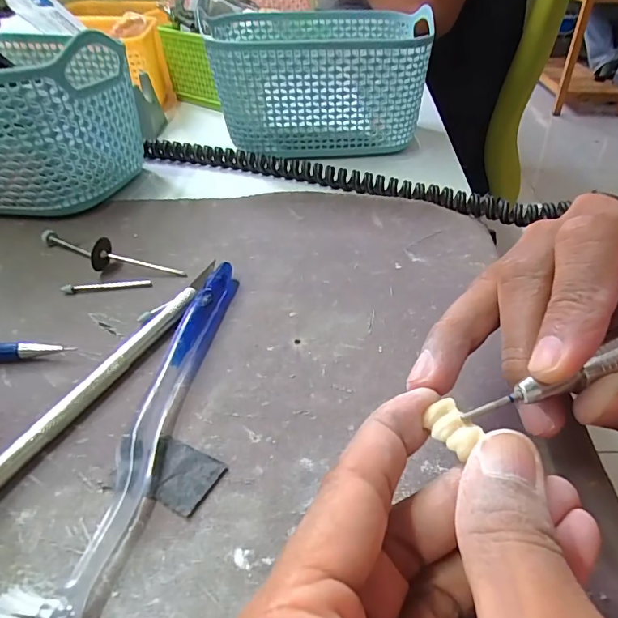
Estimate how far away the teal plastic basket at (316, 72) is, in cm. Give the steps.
Edge pixels: (204, 46), (433, 40)
True size: about 18.9 cm
Apparent size = sqrt((433 - 204)^2 + (46 - 40)^2) = 229 px
Focal length: about 450 px
Distance from the camera = focal length * true size / apparent size = 450 * 18.9 / 229 = 37.1 cm
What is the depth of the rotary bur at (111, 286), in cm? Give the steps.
Edge pixels: (61, 290), (152, 284)
True size: about 4.6 cm
Apparent size = sqrt((152 - 61)^2 + (290 - 284)^2) = 91 px
Distance from the camera = focal length * true size / apparent size = 450 * 4.6 / 91 = 22.7 cm
